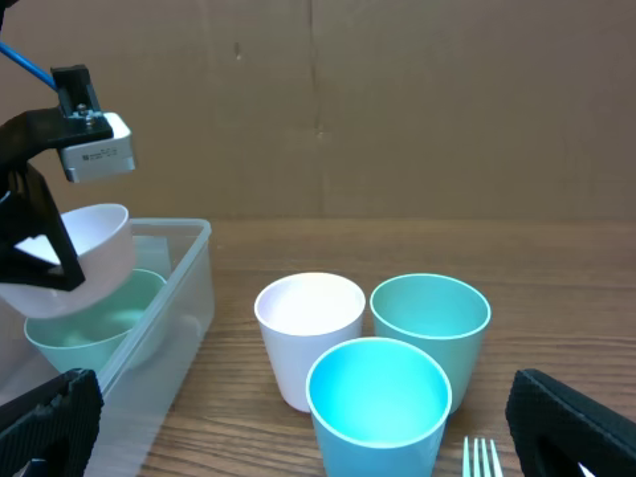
Next: depth of the surface at <546, 29> minus depth of the surface at <113, 325>. Use centimetres. Leave out the unit. -> 10.8
Find the distance between the surface at <164, 69> and the camera. Use centimetres. Leave out the unit. -> 57.6
I need to know which is nearer the camera, the surface at <402, 269> or the surface at <69, 145>. -> surface at <69, 145>
In this image, is the surface at <445, 343> over 50 cm away from the camera? True or false? -> False
Let me check the distance from the surface at <113, 325> to the surface at <402, 269>. Use centimetres. Leave out the unit. -> 30.9
Give the 3D distance separating the surface at <256, 200> and the surface at <164, 69>. Use centimetres. Leave out the unit. -> 22.1
